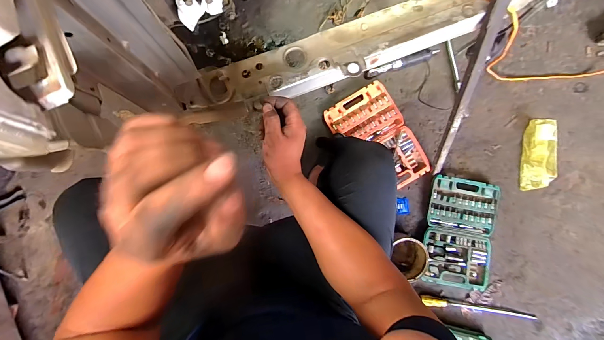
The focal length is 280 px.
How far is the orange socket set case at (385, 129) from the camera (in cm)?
104.6
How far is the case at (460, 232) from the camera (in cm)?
104.0
